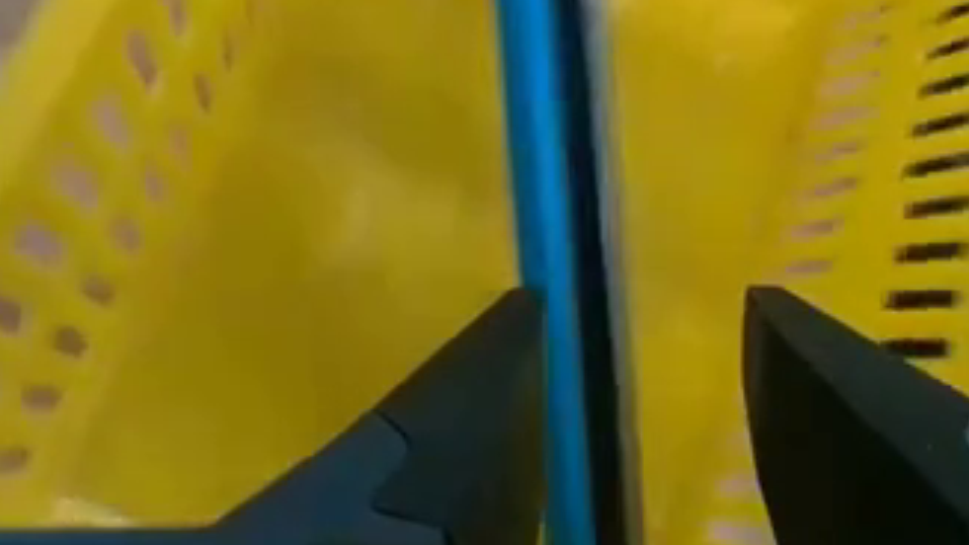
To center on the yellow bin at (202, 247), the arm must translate left.
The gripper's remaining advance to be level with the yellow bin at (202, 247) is 2.7 cm.
